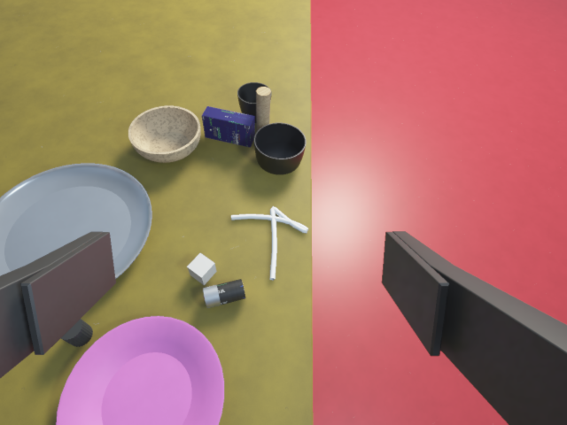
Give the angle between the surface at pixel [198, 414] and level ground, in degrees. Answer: 27
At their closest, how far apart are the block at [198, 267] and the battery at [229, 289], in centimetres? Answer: 1.0
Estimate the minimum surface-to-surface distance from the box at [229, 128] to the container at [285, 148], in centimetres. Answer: 1.2
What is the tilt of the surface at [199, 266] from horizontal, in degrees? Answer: 0
